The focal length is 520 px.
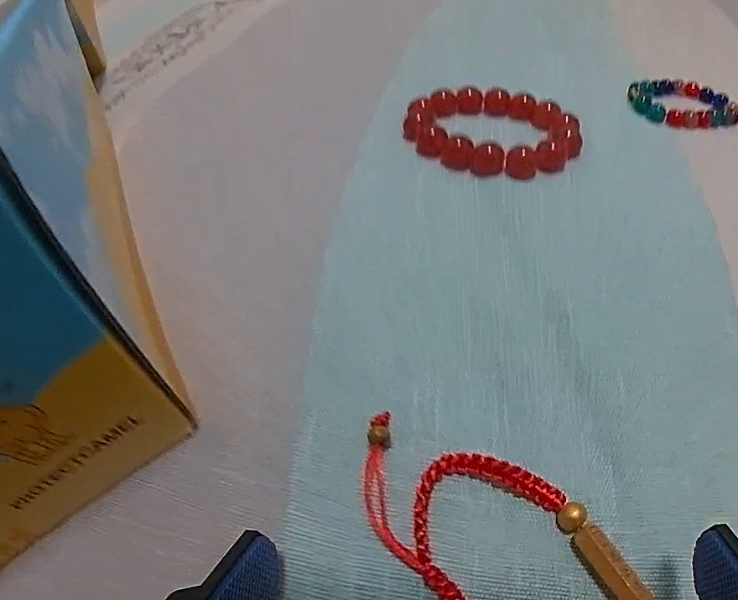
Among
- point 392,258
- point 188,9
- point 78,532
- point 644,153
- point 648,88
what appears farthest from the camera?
point 188,9

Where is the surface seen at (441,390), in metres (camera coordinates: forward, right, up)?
(0.146, 0.021, -0.026)

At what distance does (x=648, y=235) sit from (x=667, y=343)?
50 millimetres

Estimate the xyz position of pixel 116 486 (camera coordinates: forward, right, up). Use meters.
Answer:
(0.144, -0.084, -0.054)

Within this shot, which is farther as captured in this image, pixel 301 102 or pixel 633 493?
pixel 301 102

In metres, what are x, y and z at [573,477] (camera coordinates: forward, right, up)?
(0.123, 0.054, -0.047)

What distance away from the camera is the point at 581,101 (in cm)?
23.8

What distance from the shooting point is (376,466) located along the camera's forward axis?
134 millimetres

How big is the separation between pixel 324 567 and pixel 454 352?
0.239 ft

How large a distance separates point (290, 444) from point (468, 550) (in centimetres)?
5.8

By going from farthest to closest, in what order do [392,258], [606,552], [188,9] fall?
1. [188,9]
2. [392,258]
3. [606,552]

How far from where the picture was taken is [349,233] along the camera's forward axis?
192mm

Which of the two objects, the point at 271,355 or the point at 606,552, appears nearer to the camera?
the point at 606,552

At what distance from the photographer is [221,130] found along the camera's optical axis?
10.30 inches

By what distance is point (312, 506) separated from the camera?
13.0cm

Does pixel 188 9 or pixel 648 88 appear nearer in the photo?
pixel 648 88

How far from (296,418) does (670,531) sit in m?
0.111

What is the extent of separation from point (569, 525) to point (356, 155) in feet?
0.567

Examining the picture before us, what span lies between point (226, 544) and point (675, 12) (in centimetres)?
53.7

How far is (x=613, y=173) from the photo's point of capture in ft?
0.651

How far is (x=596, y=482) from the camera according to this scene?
12.1cm

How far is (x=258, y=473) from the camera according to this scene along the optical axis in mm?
139

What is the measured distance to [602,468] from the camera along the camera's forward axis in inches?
4.85
